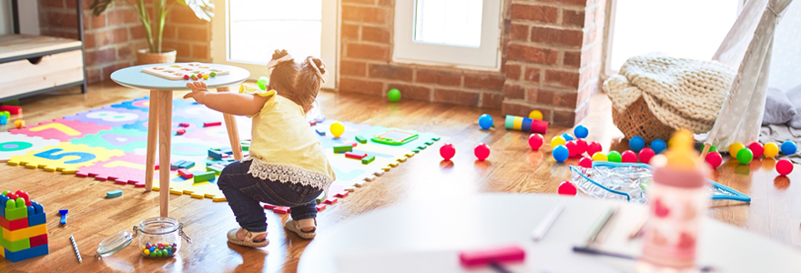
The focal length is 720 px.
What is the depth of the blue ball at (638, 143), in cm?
303.1
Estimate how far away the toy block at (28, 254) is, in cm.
179.7
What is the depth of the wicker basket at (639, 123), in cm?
308.0
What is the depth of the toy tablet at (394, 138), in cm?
307.6
